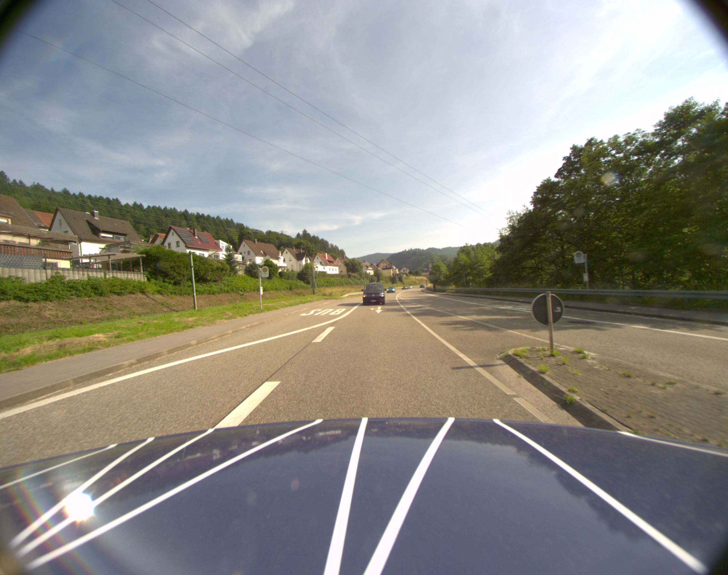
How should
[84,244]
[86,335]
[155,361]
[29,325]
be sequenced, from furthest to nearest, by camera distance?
[84,244] > [29,325] > [86,335] > [155,361]

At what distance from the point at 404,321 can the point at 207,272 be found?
39436 mm

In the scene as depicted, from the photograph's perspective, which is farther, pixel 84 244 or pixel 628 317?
pixel 84 244

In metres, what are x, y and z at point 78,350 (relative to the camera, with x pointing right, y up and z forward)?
(-7.61, -1.60, 6.78)

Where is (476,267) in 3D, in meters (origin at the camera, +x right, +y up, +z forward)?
(20.23, 4.11, 46.69)

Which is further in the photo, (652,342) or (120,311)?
(120,311)

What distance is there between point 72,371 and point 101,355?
1532 millimetres

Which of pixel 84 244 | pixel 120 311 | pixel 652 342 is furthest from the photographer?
pixel 84 244

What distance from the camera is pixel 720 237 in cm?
1005

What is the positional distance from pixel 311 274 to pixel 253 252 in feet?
62.2

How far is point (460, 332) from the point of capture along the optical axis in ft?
29.3

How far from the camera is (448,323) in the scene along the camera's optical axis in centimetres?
1082

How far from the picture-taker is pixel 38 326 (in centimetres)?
1919

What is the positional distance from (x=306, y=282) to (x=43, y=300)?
2082 inches

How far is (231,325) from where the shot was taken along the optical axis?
38.9 ft

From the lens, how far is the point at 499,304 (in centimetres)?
2061

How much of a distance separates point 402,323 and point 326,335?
12.9 ft

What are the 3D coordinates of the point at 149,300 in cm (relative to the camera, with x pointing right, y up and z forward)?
(-2544, -117, 3015)

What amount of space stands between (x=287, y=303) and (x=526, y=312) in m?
18.6

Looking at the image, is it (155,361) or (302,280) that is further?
(302,280)

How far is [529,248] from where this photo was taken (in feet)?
95.4

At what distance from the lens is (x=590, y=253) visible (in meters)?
20.7

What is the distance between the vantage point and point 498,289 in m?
27.7
